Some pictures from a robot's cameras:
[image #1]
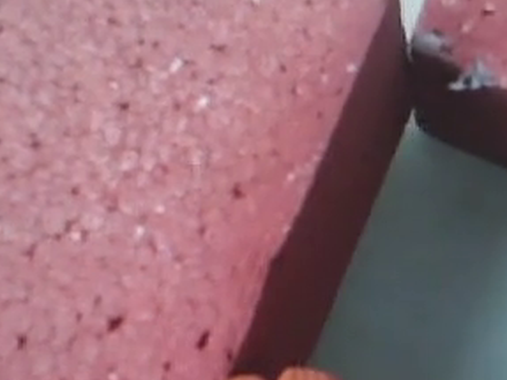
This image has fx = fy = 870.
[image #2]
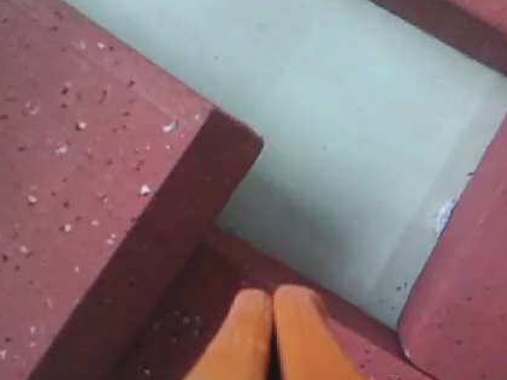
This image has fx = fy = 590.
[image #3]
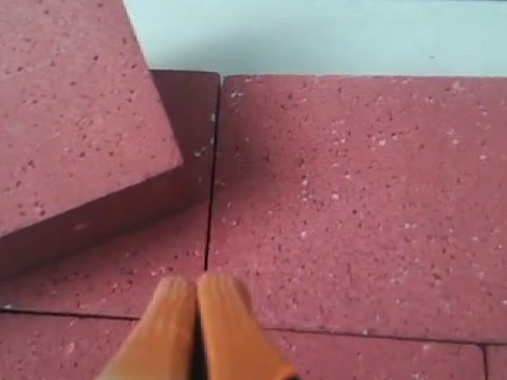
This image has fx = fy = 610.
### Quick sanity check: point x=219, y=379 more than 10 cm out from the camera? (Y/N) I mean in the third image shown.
N

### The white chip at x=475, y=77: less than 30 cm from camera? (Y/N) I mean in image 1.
Y

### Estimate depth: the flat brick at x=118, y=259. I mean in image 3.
~26.6 cm

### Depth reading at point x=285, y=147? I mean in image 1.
~12.7 cm

